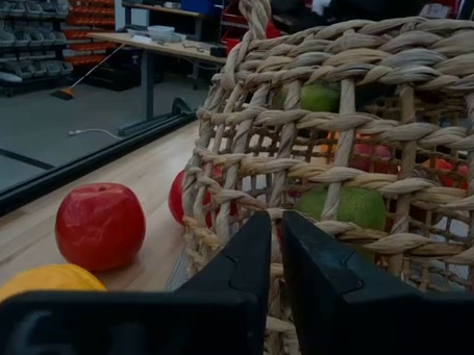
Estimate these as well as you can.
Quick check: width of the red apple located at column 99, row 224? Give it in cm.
7.9 centimeters
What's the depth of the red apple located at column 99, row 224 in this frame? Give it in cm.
29.8 centimeters
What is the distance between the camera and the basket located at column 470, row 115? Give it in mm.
105 millimeters
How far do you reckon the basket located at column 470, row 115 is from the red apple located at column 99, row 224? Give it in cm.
28.8 centimeters
